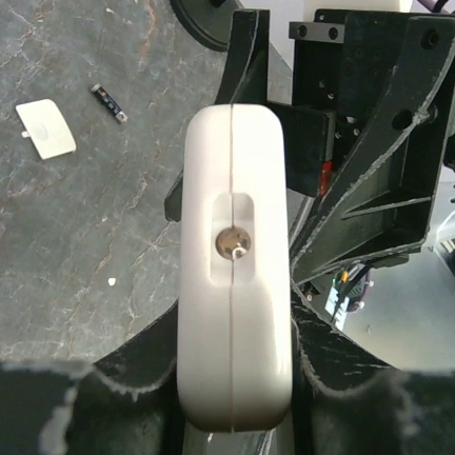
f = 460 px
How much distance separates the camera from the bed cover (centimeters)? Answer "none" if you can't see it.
none

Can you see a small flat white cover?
yes

